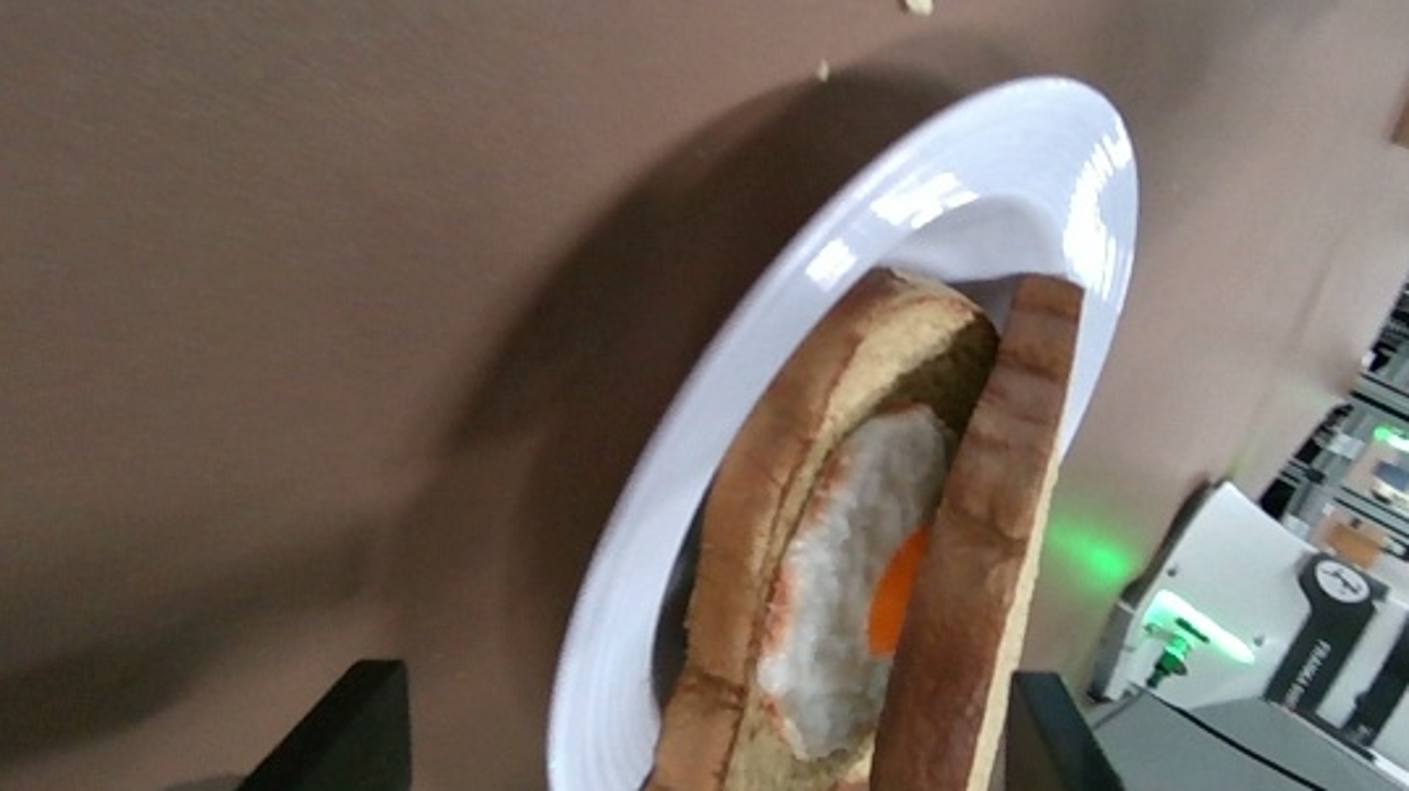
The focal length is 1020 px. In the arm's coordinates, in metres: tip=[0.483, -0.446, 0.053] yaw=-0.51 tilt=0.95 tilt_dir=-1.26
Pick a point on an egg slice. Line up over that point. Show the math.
Egg slice: at (878, 488)
Spot straight below the gripper: (587, 615)
Gap right in the picture ≈ 0.072 m
Gap up in the picture ≈ -0.017 m, after correcting for the viewing angle (in raw pixels, the point is above the landing spot)
Picture right, in the arm's axes = (cos(yaw), sin(yaw)) = (cos(-0.51), sin(-0.51)) = (0.873, -0.488)
Picture up, in the arm's axes = (-sin(yaw), cos(yaw)) = (0.488, 0.873)
Move = gap right · picture right + gap up · picture up = 0.072 · (0.873, -0.488) + (-0.017) · (0.488, 0.873) = (0.055, -0.050) m
Target = tip + move = (0.483, -0.446) + (0.055, -0.050) = (0.538, -0.496) m
Distance to move = √(0.055² + (-0.050)²) = 0.074 m
Lined up already (within 0.02 m)? 0.074 ≥ 0.02, so no
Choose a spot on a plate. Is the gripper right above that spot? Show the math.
Plate: at (1012, 184)
Spot straight below the gripper: (587, 615)
Gap right in the picture ≈ 0.131 m
Gap up in the picture ≈ 0.031 m
Picture right, in the arm's axes = (cos(yaw), sin(yaw)) = (cos(-0.51), sin(-0.51)) = (0.873, -0.488)
Picture up, in the arm's axes = (-sin(yaw), cos(yaw)) = (0.488, 0.873)
Move = gap right · picture right + gap up · picture up = 0.131 · (0.873, -0.488) + 0.031 · (0.488, 0.873) = (0.129, -0.037) m
Target = tip + move = (0.483, -0.446) + (0.129, -0.037) = (0.612, -0.483) m
Distance to move = √(0.129² + (-0.037)²) = 0.134 m
Lined up (within 0.02 m)? 0.134 ≥ 0.02, so no
